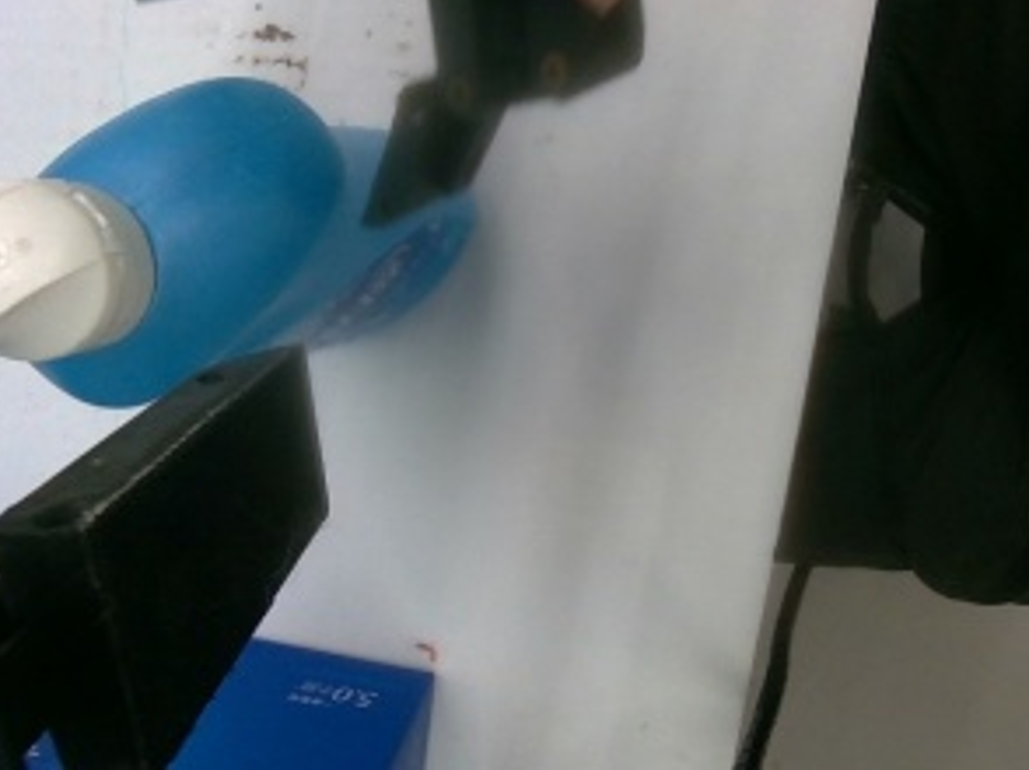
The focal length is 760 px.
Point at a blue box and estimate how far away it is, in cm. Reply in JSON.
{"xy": [309, 708], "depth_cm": 30.9}
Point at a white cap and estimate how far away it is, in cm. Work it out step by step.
Position in the image: (26, 285)
Endpoints: (24, 180), (24, 358)
Span in the image = 358 - 180 = 178 px
Actual span: about 3.2 cm
Distance from the camera = focal length * actual span / span in the image = 760 * 3.2 / 178 = 13.7 cm
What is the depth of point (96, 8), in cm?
31.1
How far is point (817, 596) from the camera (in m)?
1.01
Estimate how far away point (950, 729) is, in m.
1.04
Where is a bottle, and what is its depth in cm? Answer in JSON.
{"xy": [187, 253], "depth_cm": 15.3}
